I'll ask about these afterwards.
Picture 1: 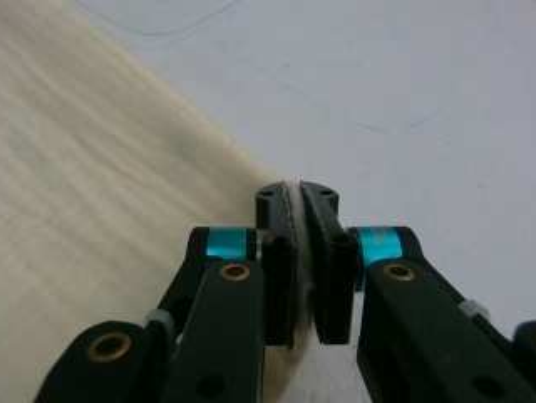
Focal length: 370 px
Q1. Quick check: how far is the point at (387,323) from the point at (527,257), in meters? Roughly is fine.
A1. 0.11 m

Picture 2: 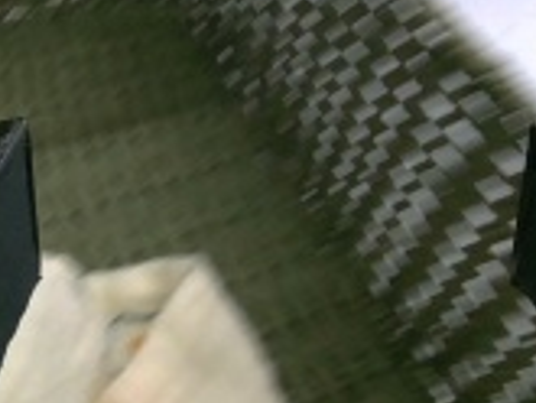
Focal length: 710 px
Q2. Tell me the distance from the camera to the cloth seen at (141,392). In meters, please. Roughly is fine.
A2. 0.23 m

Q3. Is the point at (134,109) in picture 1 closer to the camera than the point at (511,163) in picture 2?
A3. yep

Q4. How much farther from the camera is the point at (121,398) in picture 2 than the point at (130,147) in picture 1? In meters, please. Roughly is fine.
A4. 0.09 m

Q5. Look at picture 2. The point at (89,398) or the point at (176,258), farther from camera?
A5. the point at (176,258)

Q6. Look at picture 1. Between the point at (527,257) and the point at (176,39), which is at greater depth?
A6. the point at (176,39)

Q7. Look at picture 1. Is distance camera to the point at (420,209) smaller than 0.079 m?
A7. nope

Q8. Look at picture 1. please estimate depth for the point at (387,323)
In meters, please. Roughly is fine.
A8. 0.06 m

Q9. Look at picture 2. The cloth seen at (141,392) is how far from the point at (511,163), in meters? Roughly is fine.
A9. 0.13 m

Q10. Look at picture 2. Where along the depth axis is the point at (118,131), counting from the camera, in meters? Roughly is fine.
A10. 0.29 m

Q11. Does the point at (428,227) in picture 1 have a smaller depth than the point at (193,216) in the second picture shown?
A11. yep

